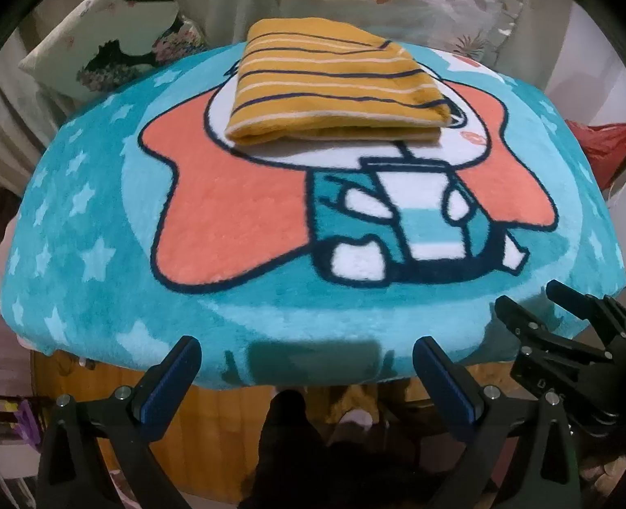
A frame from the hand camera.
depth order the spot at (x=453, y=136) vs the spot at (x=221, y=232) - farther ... The spot at (x=453, y=136).
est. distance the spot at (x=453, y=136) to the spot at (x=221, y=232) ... 26.1 cm.
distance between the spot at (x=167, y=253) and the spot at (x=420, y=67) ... 29.5 cm.
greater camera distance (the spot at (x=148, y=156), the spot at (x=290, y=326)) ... The spot at (x=148, y=156).
